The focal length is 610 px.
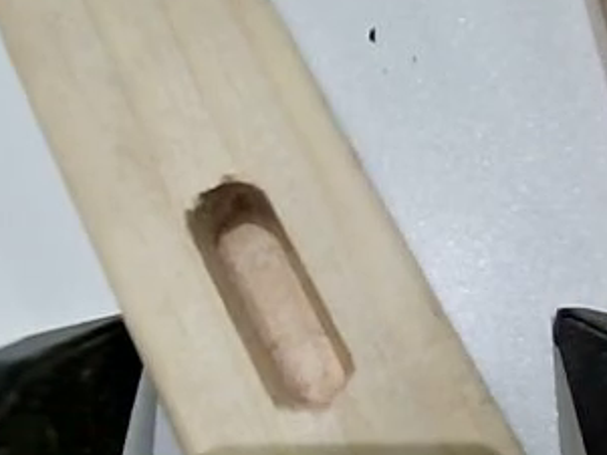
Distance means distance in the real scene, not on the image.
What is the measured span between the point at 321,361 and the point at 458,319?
2.8cm

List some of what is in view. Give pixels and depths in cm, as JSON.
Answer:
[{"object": "outer leg", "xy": [277, 292], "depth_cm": 9.3}]

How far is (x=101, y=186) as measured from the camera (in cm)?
9.6

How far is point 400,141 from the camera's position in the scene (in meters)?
0.113

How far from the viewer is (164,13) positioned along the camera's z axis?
10.4 cm

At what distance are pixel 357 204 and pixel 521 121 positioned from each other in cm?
4.1

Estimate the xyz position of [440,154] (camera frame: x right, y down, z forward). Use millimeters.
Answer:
(25, -13, 111)

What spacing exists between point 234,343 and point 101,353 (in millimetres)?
19

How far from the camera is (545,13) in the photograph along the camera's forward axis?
11.6 cm

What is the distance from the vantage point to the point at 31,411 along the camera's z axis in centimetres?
7.0

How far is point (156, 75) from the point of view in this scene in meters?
0.101

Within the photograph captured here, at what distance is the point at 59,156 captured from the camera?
99mm

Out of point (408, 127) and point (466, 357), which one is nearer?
point (466, 357)

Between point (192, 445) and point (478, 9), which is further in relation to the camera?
point (478, 9)

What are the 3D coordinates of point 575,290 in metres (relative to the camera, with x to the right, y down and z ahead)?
(0.047, 0.011, 0.100)

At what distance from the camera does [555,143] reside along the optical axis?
0.108m

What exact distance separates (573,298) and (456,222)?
2.5cm
